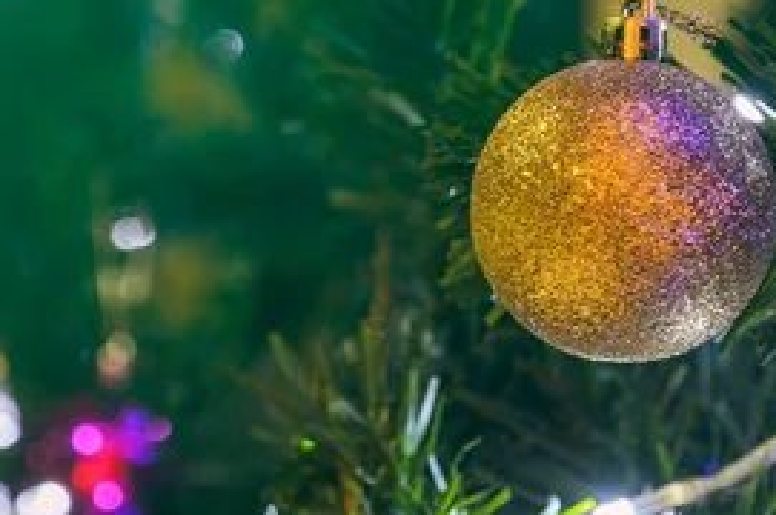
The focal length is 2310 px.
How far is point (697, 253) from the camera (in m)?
0.43
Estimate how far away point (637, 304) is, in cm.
43.6
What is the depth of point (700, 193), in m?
0.43
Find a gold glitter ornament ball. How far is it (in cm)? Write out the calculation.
Location: (625, 210)
Endpoints: (476, 167), (771, 256)
Apparent size = sqrt((771 - 476)^2 + (256 - 167)^2) = 308 px
Actual size ≈ 5.8 cm
Depth = focal length * actual size / apparent size = 2310 * 5.8 / 308 = 43.5 cm
